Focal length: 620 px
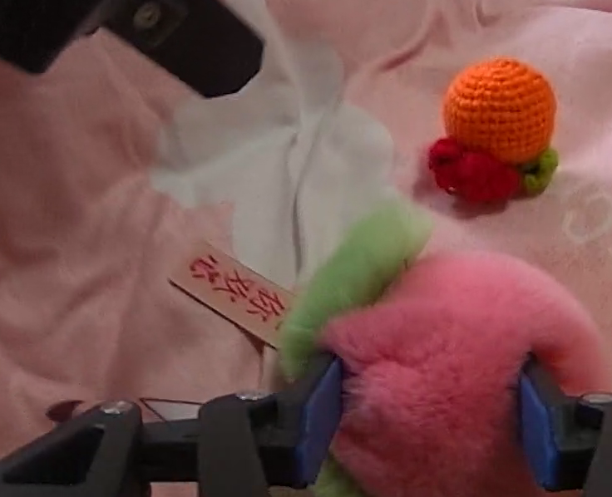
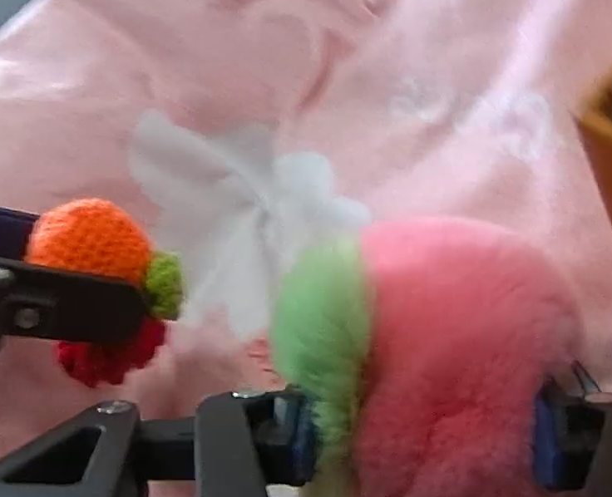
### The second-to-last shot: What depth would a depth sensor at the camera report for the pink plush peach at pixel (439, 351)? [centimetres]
12.7 centimetres

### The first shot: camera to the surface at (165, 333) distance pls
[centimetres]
20.5 centimetres

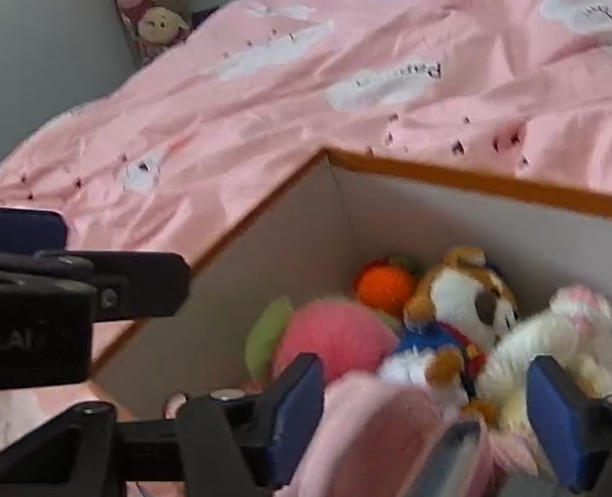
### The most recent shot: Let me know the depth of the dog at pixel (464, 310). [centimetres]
31.8 centimetres

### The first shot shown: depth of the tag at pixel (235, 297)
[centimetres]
21.0 centimetres

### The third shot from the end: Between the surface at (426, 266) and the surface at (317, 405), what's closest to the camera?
The surface at (317, 405)

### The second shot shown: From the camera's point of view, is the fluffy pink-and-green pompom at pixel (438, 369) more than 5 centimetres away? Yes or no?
Yes

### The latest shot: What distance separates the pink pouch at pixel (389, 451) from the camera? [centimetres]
22.2 centimetres

